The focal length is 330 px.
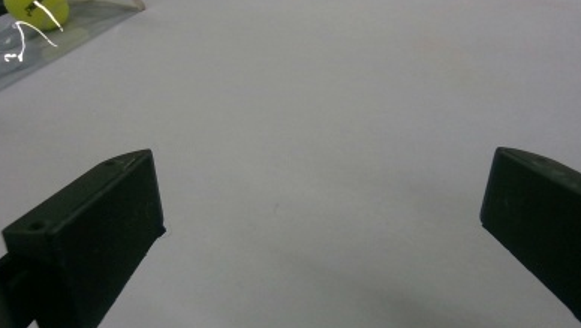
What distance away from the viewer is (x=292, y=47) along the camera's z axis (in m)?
0.286

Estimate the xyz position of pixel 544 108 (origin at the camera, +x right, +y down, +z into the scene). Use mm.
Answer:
(142, -31, 177)

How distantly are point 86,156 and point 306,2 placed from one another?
262 mm

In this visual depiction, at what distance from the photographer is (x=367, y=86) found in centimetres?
22.5

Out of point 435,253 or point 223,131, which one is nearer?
point 435,253

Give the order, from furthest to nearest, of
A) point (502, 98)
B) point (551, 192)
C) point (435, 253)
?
point (502, 98) > point (435, 253) > point (551, 192)

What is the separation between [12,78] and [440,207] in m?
0.437

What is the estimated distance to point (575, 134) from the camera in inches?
6.35

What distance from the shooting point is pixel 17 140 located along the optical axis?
0.268 metres

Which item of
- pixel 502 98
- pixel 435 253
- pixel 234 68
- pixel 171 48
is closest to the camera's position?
pixel 435 253

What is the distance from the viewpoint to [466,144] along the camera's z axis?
17.1 centimetres

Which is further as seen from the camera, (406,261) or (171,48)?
(171,48)

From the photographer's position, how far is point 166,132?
0.770 feet

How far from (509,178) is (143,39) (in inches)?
15.28

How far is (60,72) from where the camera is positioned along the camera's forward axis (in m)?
0.346

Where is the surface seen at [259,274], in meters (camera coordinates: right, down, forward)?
(-0.014, 0.050, 0.145)

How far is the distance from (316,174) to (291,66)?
0.396 ft

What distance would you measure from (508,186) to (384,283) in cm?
6.9

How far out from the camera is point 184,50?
0.325 meters

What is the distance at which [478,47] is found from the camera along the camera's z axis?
230 mm

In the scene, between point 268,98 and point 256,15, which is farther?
point 256,15

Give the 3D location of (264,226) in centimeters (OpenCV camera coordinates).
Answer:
(-1.3, 3.1, 16.2)
